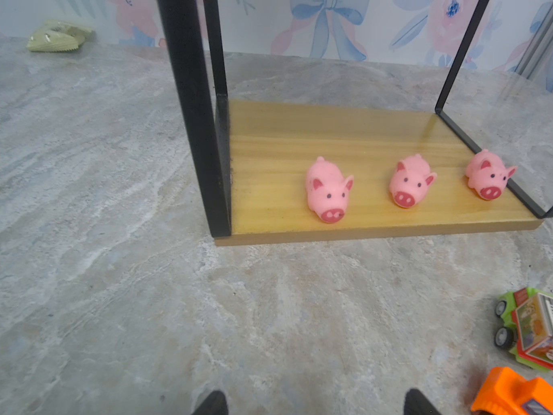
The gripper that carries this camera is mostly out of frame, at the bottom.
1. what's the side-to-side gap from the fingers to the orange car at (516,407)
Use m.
Right 0.097 m
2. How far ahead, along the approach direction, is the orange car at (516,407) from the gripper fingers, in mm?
22 mm
